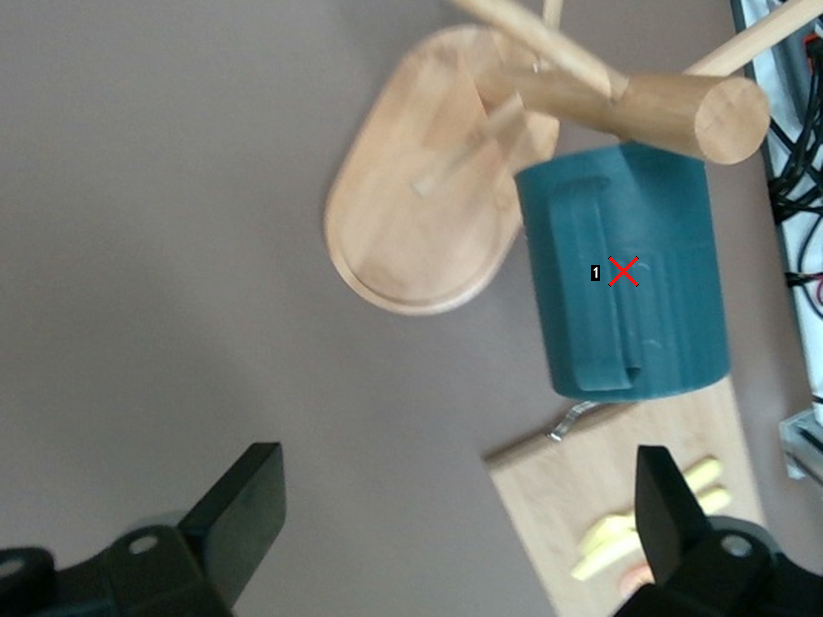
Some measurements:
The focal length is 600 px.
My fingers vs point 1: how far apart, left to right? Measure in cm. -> Right by 5.6 centimetres.
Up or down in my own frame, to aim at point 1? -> Up.
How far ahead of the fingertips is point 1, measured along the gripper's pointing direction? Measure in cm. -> 5.7 centimetres.
